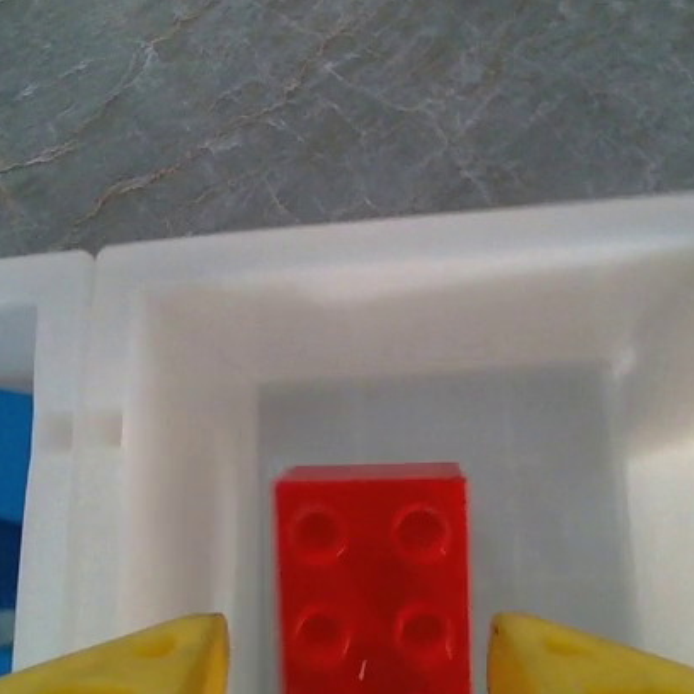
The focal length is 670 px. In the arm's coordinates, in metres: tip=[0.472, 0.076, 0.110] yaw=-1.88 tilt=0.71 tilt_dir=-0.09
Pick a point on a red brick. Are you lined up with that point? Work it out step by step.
Red brick: at (371, 589)
Spot straight below the gripper: (368, 640)
Error right in the picture ~ 0.000 m
Error up in the picture ~ 0.007 m
Picture right, in the arm's axes = (cos(yaw), sin(yaw)) = (cos(-1.88), sin(-1.88)) = (-0.304, -0.953)
Picture up, in the arm's axes = (-sin(yaw), cos(yaw)) = (0.953, -0.304)
Move = error right * picture right + error up * picture up = 0.000 * (-0.304, -0.953) + 0.007 * (0.953, -0.304) = (0.007, -0.002) m
Goal = tip + move = (0.472, 0.076) + (0.007, -0.002) = (0.479, 0.074) m
Distance to move = sqrt(0.007**2 + (-0.002)**2) = 0.007 m
Lined up (within 0.02 m)? 0.007 < 0.02, so yes
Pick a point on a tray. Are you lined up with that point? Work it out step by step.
Tray: at (436, 266)
Spot straight below the gripper: (368, 640)
Error right in the picture ~ 0.011 m
Error up in the picture ~ 0.061 m
Picture right, in the arm's axes = (cos(yaw), sin(yaw)) = (cos(-1.88), sin(-1.88)) = (-0.304, -0.953)
Picture up, in the arm's axes = (-sin(yaw), cos(yaw)) = (0.953, -0.304)
Move = error right * picture right + error up * picture up = 0.011 * (-0.304, -0.953) + 0.061 * (0.953, -0.304) = (0.055, -0.029) m
Goal = tip + move = (0.472, 0.076) + (0.055, -0.029) = (0.527, 0.047) m
Distance to move = sqrt(0.055**2 + (-0.029)**2) = 0.062 m
Lined up (within 0.02 m)? 0.062 >= 0.02, so no
